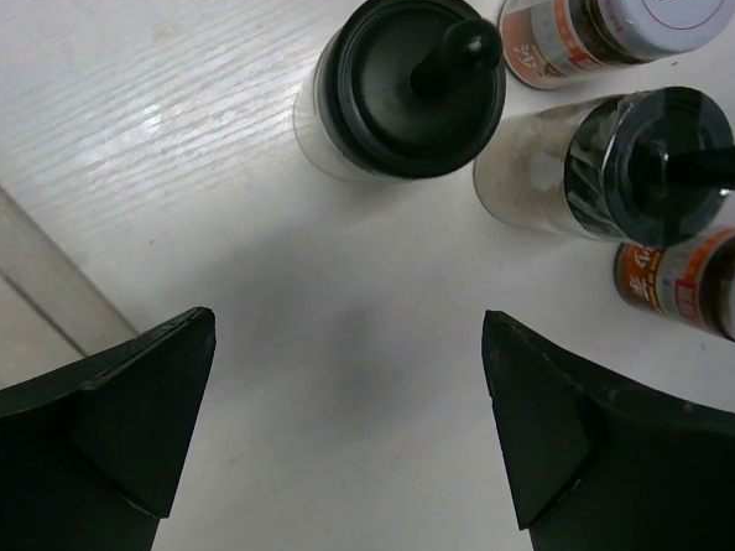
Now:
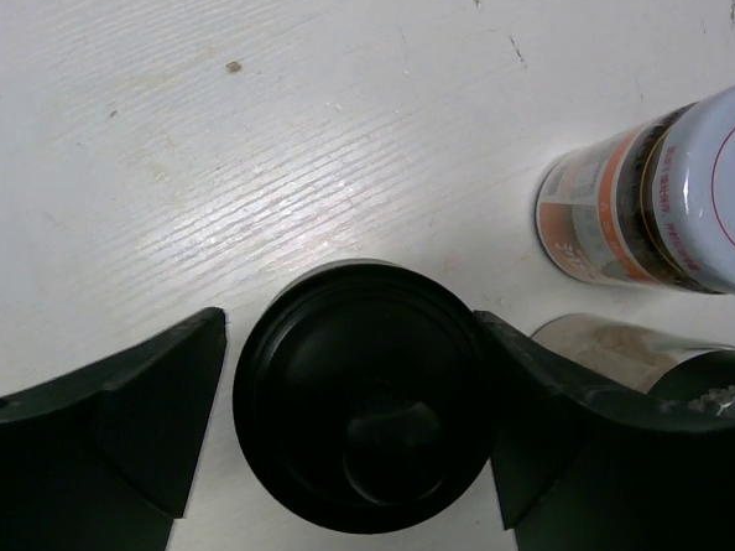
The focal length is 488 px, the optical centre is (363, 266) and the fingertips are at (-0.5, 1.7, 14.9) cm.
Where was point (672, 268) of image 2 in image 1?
[605, 42]
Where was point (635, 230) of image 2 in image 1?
[580, 10]
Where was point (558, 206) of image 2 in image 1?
[519, 12]
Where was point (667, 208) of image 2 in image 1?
out of view
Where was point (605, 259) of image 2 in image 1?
[554, 47]
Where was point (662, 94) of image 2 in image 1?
out of view
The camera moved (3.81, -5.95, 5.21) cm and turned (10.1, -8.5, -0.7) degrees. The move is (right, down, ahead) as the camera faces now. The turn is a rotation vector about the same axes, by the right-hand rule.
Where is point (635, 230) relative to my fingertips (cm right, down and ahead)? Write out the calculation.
Match in image 1: (580, 10)
Lens distortion: small
Without the rotation = (580, 10) rotated by (-10.1, 8.5, 0.7) degrees = (656, 99)
Disparity in y = 99 − 230 = -131 px
Pixels from centre = 99 − 266 = -167 px
Depth = (focal length × move down − pixels from centre × move ahead) / disparity = (488 × (-5.95) − (-167) × 5.21) / (-131) = (-2903.6 − (-870.07)) / (-131) = -2033.53 / (-131) = 15.5 cm
Right of the camera ≈ 8.8 cm
Down from the camera ≈ -1.1 cm
Offset = (right, down, depth) − fingertips = (8.8, -1.1, 15.5) − (-0.5, 1.7, 14.9) = (9.3, -2.8, 0.6) cm
Between the fingers? no
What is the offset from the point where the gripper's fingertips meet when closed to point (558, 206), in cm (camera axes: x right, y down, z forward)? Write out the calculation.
Match in image 1: (519, 12)
Lens distortion: small
Without the rotation = (519, 12) rotated by (-10.1, 8.5, 0.7) degrees = (591, 104)
Disparity in y = 104 − 206 = -102 px
Pixels from centre = 104 − 266 = -162 px
Depth = (focal length × move down − pixels from centre × move ahead) / disparity = (488 × (-5.95) − (-162) × 5.21) / (-102) = (-2903.6 − (-844.02)) / (-102) = -2059.58 / (-102) = 20.2 cm
Right of the camera = (x − centre x) × depth / focal length = (558 − 363) × 20.2 / 488 = 8.1 cm
Down from the camera = (y − centre y) × depth / focal length = (206 − 266) × 20.2 / 488 = -2.5 cm
Offset = (right, down, depth) − fingertips = (8.1, -2.5, 20.2) − (-0.5, 1.7, 14.9) = (8.6, -4.2, 5.3) cm
Between the fingers? no
